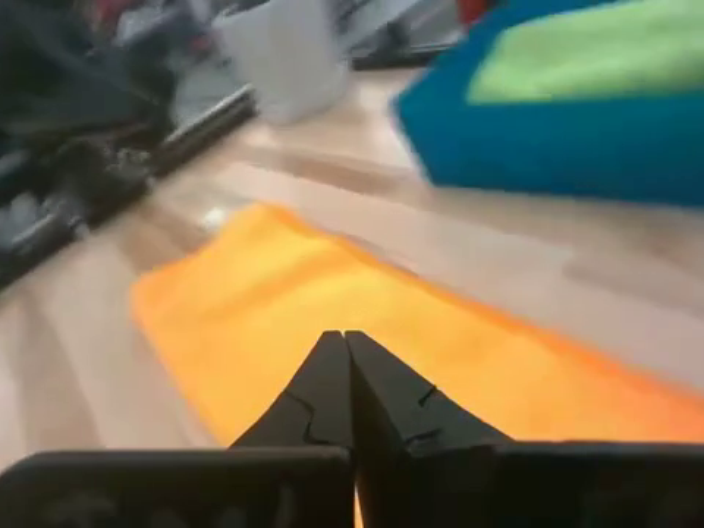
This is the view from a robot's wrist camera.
Question: Gust hitting the orange towel at (236, 308) on its outward-facing side: would it move right or left in the photo?
Answer: Right.

Question: Suppose a robot must pull the green towel at (637, 46), not push it, so it ends up further off-centre in the image. Which side of the green towel at (637, 46) should the gripper hold, left or right?
Answer: Right.

Question: Relative to the orange towel at (236, 308), is the camera's pointing error a leftward one?
Answer: No.

